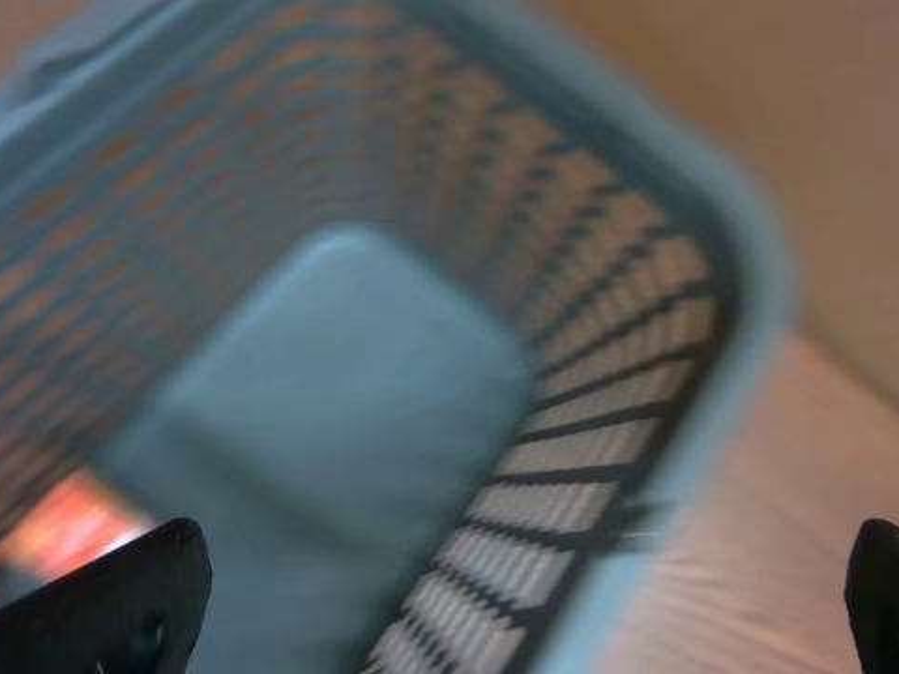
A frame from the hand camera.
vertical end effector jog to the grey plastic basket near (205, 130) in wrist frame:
0.033 meters up.
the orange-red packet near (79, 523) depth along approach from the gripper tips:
0.210 meters.
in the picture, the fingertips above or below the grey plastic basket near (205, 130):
Below.
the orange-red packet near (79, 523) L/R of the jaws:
Left.
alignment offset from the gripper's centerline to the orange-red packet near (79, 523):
0.268 meters left, 0.192 meters down.
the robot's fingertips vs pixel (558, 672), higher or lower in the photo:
Higher.
